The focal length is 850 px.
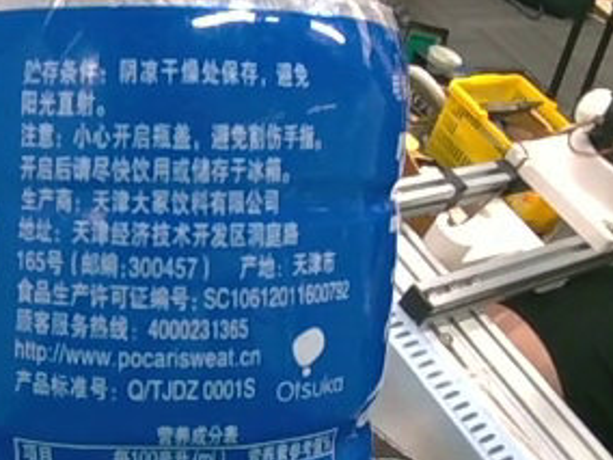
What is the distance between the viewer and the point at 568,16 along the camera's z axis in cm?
388.4

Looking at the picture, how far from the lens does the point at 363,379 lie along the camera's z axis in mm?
94

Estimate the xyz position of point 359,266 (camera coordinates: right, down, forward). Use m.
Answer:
(0.005, 0.004, 0.090)

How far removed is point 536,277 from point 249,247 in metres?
0.839

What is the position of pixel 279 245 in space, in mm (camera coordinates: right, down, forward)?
(-3, 2, 82)

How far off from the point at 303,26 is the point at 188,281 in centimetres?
2.6

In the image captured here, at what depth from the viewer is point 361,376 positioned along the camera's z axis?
94mm

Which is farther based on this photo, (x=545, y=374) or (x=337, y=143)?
(x=545, y=374)

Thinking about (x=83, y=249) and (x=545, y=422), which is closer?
(x=83, y=249)

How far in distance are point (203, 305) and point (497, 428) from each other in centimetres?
68.3

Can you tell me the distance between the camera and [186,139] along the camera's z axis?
0.252 ft

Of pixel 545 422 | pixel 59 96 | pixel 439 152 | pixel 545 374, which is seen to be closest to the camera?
pixel 59 96

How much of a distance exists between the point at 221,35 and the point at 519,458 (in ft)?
2.248

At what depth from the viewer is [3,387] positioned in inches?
3.12

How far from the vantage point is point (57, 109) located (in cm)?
7.5

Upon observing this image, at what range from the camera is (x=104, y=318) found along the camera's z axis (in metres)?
0.077

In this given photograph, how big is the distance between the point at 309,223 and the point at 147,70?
0.070 feet

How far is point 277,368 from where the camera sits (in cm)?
8.4

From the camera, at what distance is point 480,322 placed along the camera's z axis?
0.821m

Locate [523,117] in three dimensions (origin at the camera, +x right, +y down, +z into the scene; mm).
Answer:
(632, -326, 2685)

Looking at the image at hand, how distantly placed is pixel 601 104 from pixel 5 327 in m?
0.987

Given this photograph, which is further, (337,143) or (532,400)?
(532,400)

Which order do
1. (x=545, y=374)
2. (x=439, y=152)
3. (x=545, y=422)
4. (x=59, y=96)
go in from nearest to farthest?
(x=59, y=96) < (x=545, y=422) < (x=545, y=374) < (x=439, y=152)
